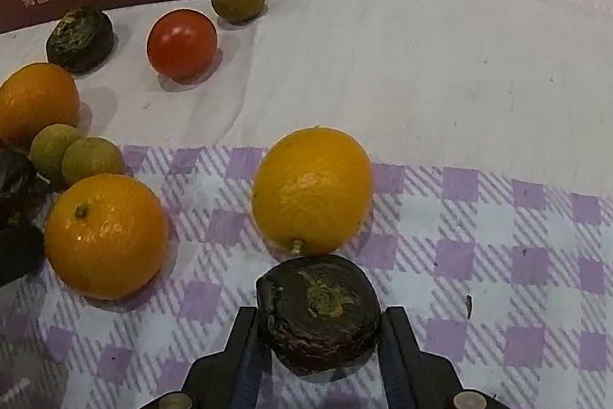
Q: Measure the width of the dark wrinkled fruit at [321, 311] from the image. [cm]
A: 3.2 centimetres
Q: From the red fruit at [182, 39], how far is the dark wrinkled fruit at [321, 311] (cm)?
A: 12.5 centimetres
